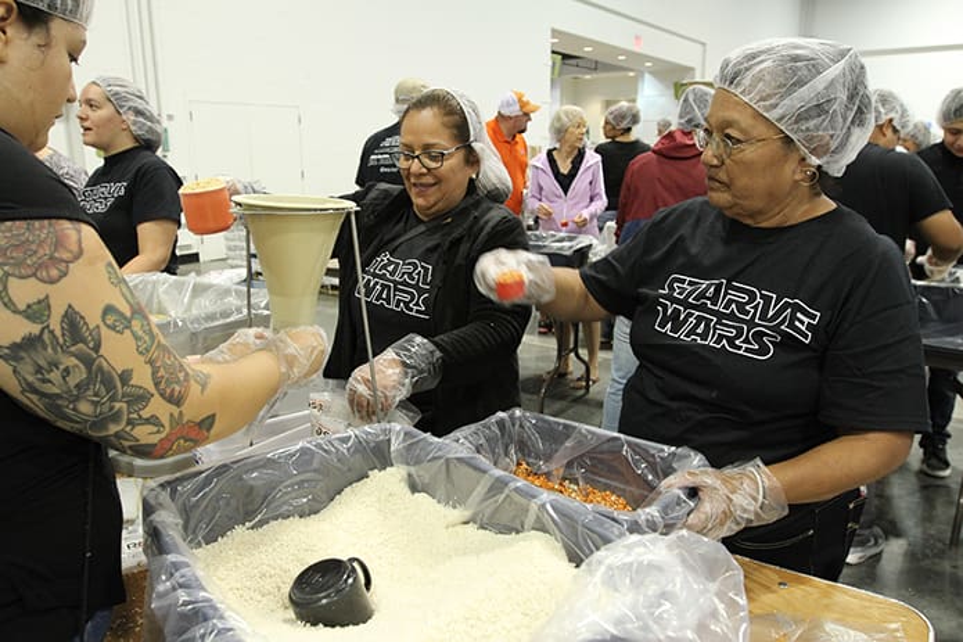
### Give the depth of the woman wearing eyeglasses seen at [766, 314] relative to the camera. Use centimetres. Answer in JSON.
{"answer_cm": 130.8}

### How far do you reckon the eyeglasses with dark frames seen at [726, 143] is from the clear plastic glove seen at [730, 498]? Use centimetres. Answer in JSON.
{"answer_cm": 50.7}

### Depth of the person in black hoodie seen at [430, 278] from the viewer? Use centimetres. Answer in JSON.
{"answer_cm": 164.1}

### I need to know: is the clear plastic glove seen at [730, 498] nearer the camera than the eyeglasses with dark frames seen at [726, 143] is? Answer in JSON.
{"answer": true}

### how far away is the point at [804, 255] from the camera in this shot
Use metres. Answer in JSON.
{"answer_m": 1.312}

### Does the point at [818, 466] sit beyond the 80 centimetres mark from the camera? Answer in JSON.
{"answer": true}

